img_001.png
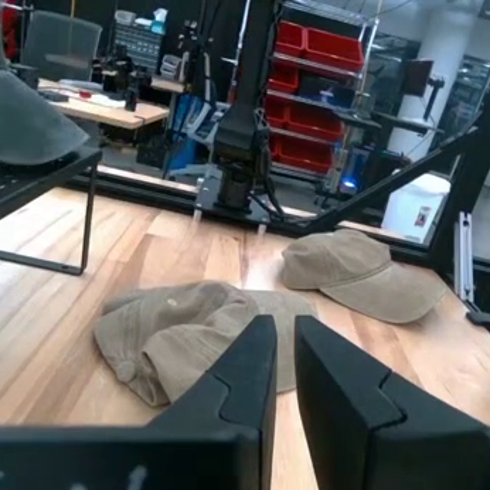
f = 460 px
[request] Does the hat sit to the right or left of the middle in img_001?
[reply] right
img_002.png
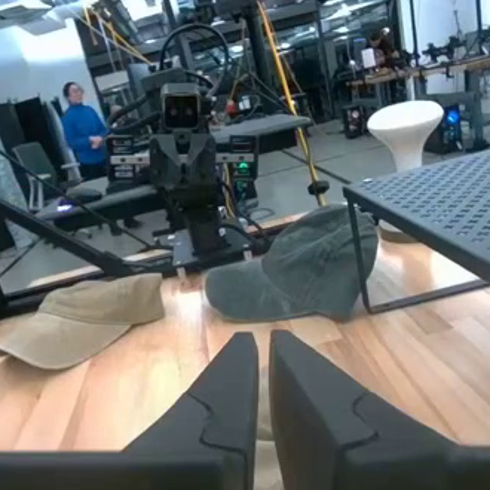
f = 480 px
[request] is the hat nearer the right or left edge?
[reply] left
